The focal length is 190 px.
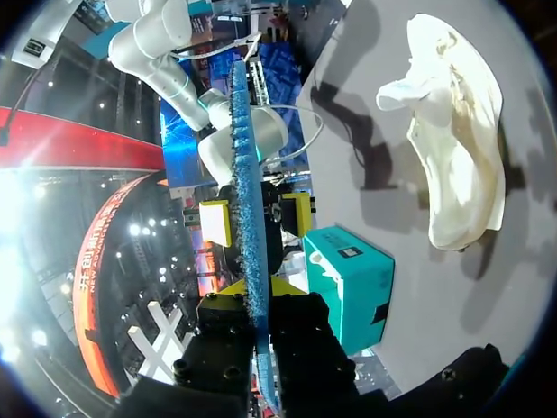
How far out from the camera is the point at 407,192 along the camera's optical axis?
305 millimetres

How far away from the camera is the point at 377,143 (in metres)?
0.369

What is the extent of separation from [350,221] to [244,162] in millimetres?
584

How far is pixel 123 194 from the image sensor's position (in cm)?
336.1

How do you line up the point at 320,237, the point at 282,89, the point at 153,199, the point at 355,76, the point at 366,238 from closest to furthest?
the point at 355,76 < the point at 366,238 < the point at 320,237 < the point at 282,89 < the point at 153,199

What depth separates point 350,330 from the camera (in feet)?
1.244

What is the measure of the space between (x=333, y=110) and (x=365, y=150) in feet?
0.657

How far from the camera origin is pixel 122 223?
10.669 ft

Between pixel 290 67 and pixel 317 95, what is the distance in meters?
2.144

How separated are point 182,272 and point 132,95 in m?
5.512

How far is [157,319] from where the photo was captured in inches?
137.50

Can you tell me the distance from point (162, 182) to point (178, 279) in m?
3.008

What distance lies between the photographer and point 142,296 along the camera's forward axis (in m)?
3.453

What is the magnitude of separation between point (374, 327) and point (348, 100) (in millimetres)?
613

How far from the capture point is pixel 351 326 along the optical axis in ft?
1.239

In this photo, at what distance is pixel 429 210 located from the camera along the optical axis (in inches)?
9.94

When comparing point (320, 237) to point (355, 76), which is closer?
point (355, 76)

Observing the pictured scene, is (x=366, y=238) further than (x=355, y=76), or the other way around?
(x=366, y=238)

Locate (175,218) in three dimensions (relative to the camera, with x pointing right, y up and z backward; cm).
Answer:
(-321.8, -30.4, -535.1)

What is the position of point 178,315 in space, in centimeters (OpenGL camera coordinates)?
(-284.2, -310.0, -432.9)

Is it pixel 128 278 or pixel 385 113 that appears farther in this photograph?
pixel 128 278

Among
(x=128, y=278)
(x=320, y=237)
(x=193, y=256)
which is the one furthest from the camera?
(x=193, y=256)

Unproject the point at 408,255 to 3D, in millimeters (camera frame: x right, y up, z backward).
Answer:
(270, -96, -320)
